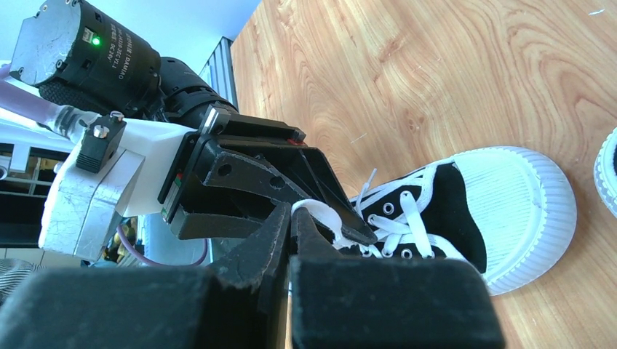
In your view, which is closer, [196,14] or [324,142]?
[324,142]

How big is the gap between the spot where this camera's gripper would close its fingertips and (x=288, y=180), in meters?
0.039

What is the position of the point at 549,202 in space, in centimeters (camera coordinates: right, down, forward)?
(13.6, 1.7, 17.2)

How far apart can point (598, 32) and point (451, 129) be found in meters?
0.104

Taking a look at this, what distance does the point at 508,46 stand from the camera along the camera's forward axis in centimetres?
23.7

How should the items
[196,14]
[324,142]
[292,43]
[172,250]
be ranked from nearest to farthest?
1. [324,142]
2. [292,43]
3. [196,14]
4. [172,250]

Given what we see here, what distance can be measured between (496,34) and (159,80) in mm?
256

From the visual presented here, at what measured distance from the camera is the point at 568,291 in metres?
0.187

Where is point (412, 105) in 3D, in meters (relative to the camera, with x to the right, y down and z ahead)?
(0.101, -0.064, 0.292)

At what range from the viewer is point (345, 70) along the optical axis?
370 mm

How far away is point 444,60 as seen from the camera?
0.276m

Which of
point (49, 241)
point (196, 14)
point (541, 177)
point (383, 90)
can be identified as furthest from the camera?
point (196, 14)

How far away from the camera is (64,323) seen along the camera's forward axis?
30 millimetres

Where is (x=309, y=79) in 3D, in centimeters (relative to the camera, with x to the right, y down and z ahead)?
(0.6, -12.6, 42.3)

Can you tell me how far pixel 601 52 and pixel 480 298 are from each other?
0.251 metres

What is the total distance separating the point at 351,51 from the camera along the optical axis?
14.52 inches

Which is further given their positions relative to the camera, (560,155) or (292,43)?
(292,43)

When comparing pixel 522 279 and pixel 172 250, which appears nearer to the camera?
pixel 522 279

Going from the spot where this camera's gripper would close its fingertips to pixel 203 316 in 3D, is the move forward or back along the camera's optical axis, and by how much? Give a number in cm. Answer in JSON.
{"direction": "back", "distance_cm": 11.4}

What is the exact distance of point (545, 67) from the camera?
0.709ft

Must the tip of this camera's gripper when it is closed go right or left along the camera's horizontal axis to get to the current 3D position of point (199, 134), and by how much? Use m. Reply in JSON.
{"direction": "left", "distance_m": 0.052}

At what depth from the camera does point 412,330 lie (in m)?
0.029

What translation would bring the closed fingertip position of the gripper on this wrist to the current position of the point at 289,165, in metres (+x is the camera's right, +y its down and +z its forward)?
(-0.005, -0.023, 0.063)

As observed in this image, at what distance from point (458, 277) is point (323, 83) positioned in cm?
38.6

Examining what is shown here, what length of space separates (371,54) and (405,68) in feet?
0.176

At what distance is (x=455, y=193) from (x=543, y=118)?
8.1 cm

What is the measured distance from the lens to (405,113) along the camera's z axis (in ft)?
0.975
